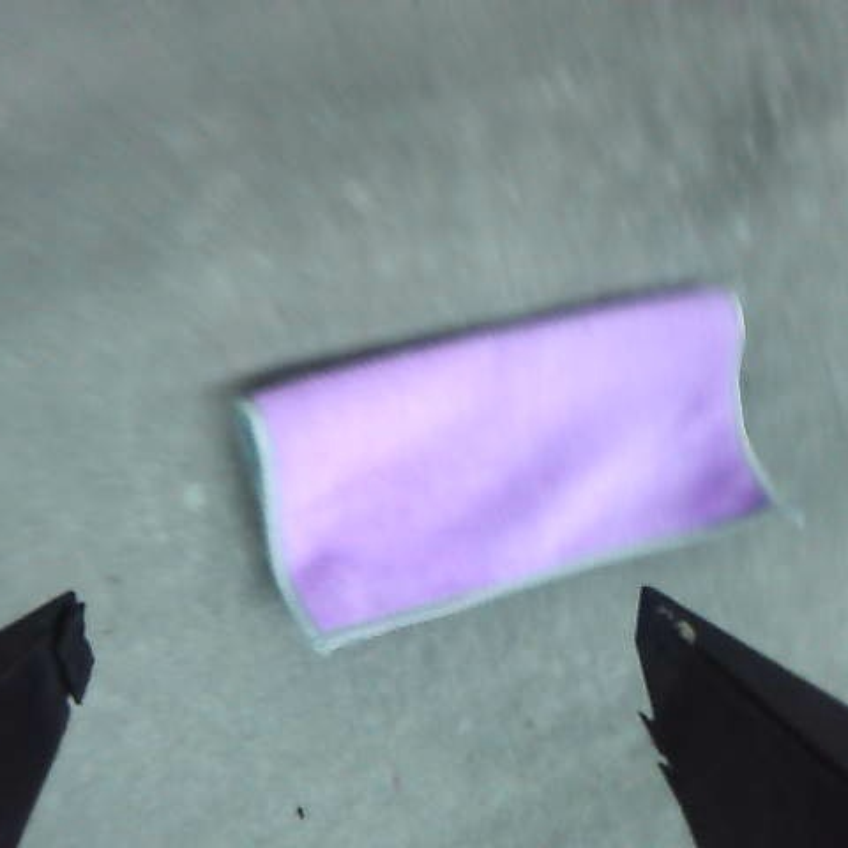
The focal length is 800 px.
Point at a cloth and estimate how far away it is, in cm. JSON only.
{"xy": [454, 472], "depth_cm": 34.9}
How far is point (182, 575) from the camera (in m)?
0.322
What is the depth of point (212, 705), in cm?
32.6
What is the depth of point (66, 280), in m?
0.308
